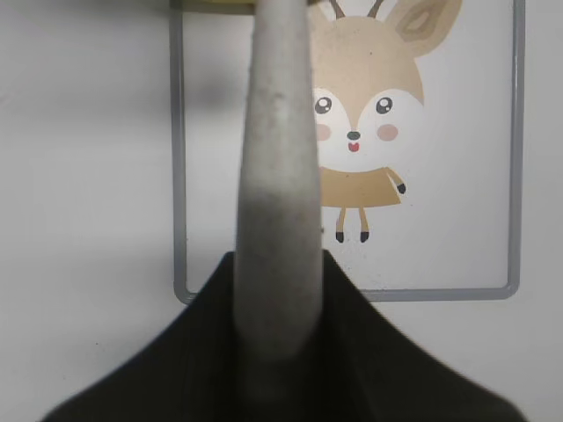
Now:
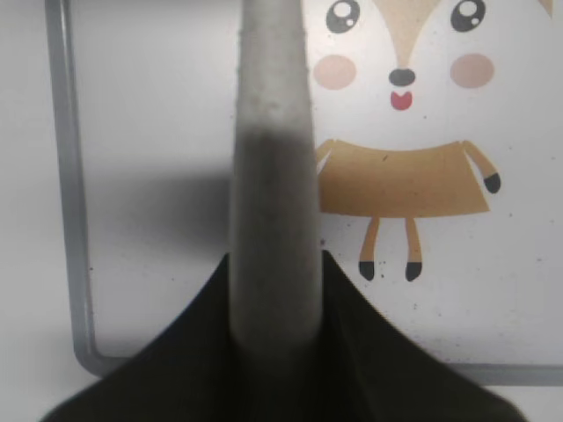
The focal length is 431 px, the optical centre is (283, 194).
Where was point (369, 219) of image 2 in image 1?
[340, 208]
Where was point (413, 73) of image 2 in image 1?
[358, 133]
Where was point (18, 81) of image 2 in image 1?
[151, 137]
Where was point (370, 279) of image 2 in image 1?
[341, 242]
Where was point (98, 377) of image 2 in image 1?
[184, 308]
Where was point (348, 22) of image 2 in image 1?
[326, 108]
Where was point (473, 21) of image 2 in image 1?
[387, 108]
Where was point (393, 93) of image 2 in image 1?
[349, 143]
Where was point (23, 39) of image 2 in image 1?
[155, 115]
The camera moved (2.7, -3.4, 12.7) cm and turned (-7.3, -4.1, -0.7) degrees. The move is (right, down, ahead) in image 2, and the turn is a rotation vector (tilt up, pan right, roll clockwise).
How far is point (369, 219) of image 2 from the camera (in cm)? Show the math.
In image 1: (340, 208)
Lens distortion: small
Corrected for the turn = (340, 208) rotated by (7.3, 4.1, 0.7) degrees = (372, 154)
Shift in y = 154 − 219 = -65 px
Pixels from centre = 154 − 194 = -40 px
Depth = (focal length × move down − pixels from centre × move ahead) / shift = (431 × (-3.4) − (-40) × 12.7) / (-65) = (-1465.4 − (-508)) / (-65) = -957.4 / (-65) = 14.7 cm
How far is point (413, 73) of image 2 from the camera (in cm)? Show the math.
In image 1: (358, 133)
Lens distortion: small
Corrected for the turn = (358, 133) rotated by (7.3, 4.1, 0.7) degrees = (394, 75)
Shift in x = 394 − 413 = -19 px
Pixels from centre = 394 − 283 = 111 px
Depth = (focal length × move right − pixels from centre × move ahead) / shift = (431 × 2.7 − 111 × 12.7) / (-19) = (1163.7 − 1409.7) / (-19) = -246 / (-19) = 12.9 cm
